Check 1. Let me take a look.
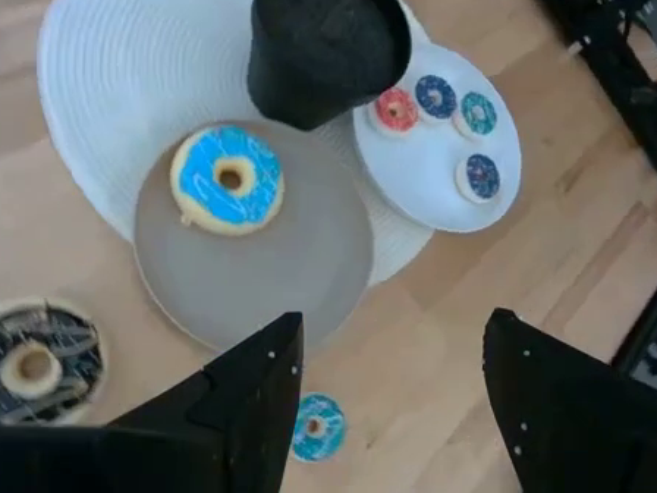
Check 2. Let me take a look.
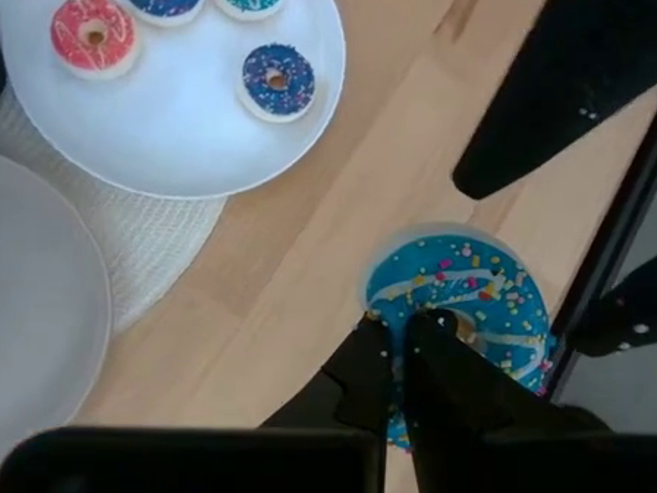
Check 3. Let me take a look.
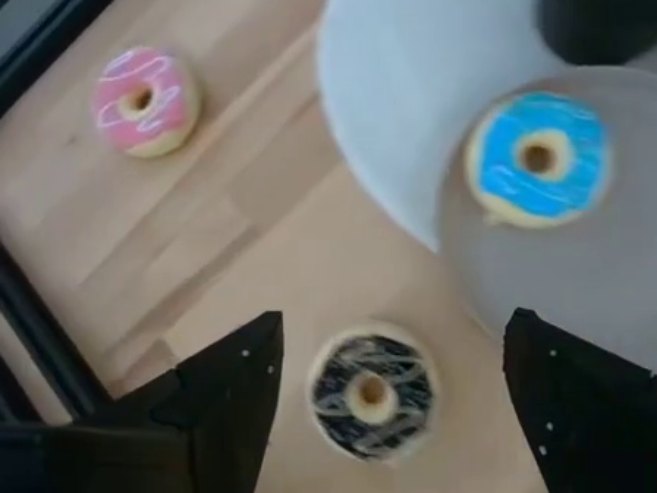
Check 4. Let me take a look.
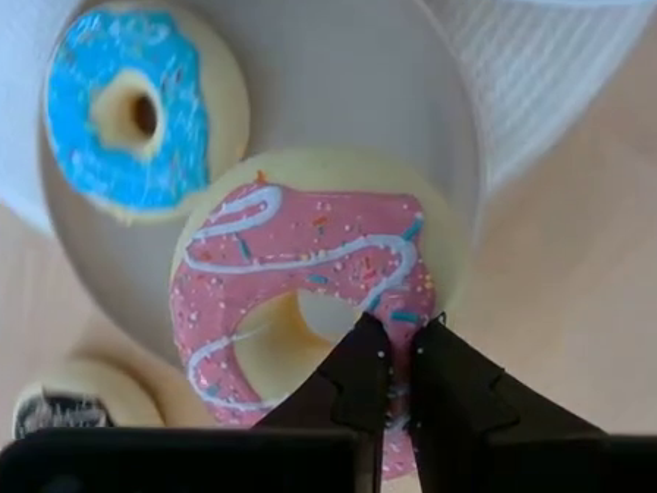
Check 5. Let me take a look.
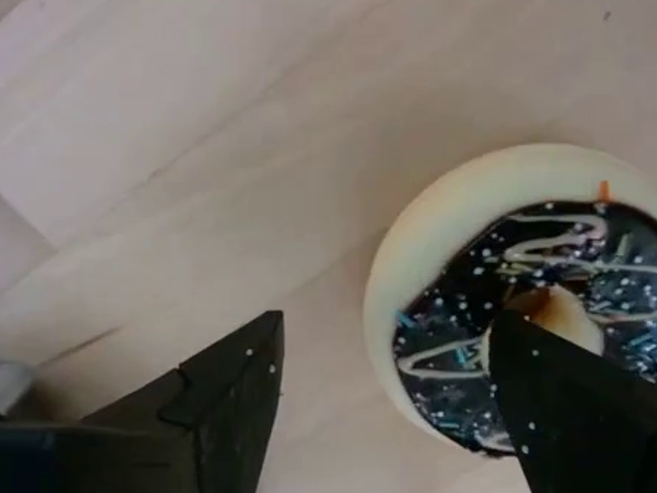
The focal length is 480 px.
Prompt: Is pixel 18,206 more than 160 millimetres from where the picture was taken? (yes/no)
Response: No

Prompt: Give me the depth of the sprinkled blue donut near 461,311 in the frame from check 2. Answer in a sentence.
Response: The sprinkled blue donut near 461,311 in the frame from check 2 lies at roughly 99 millimetres from the camera.

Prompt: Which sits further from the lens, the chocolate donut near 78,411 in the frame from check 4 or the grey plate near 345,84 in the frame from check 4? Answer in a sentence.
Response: Comparing the grey plate near 345,84 in the frame from check 4 with the chocolate donut near 78,411 in the frame from check 4, the object at greater depth is the chocolate donut.

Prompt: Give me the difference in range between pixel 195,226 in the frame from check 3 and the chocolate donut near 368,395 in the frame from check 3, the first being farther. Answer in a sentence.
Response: Compared with the chocolate donut near 368,395 in the frame from check 3, pixel 195,226 in the frame from check 3 is farther from the lens by 64 millimetres.

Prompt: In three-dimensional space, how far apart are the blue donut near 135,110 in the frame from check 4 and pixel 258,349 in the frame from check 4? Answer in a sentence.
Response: From the blue donut near 135,110 in the frame from check 4 to pixel 258,349 in the frame from check 4 it is 127 millimetres.

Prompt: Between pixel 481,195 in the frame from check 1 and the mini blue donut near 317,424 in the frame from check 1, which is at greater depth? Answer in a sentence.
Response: Comparing pixel 481,195 in the frame from check 1 with the mini blue donut near 317,424 in the frame from check 1, the object at greater depth is pixel 481,195 in the frame from check 1.

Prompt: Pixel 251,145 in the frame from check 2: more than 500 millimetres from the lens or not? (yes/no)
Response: No

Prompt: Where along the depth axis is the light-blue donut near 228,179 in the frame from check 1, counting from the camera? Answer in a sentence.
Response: By my estimate, the light-blue donut near 228,179 in the frame from check 1 is 360 millimetres from the camera.

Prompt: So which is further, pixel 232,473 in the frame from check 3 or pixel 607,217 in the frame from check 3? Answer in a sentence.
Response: In terms of distance to the camera, between pixel 232,473 in the frame from check 3 and pixel 607,217 in the frame from check 3 the larger belongs to pixel 607,217 in the frame from check 3.

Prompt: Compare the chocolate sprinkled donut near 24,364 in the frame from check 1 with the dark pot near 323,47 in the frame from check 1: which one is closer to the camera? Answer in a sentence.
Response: Of the chocolate sprinkled donut near 24,364 in the frame from check 1 and the dark pot near 323,47 in the frame from check 1, the lower depth value goes to the chocolate sprinkled donut.

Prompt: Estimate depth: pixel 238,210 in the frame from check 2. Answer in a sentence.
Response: The distance between the lens and pixel 238,210 in the frame from check 2 is 304 millimetres.

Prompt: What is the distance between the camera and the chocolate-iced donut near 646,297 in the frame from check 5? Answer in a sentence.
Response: The chocolate-iced donut near 646,297 in the frame from check 5 sits 107 millimetres from the camera.

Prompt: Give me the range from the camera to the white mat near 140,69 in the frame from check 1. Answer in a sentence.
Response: The z-distance from the camera to the white mat near 140,69 in the frame from check 1 is 370 millimetres.

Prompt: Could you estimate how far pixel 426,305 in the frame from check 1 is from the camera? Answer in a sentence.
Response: From where the picture was taken, pixel 426,305 in the frame from check 1 is about 431 millimetres away.

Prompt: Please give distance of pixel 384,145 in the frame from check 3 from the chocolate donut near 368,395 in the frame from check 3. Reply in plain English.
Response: Straight-line distance, pixel 384,145 in the frame from check 3 to the chocolate donut near 368,395 in the frame from check 3: 167 millimetres.

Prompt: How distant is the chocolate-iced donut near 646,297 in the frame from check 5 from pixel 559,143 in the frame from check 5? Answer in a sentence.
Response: Going straight from pixel 559,143 in the frame from check 5 to the chocolate-iced donut near 646,297 in the frame from check 5 covers 43 millimetres.

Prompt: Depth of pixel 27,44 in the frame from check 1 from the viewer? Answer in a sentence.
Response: The z-distance from the camera to pixel 27,44 in the frame from check 1 is 341 millimetres.

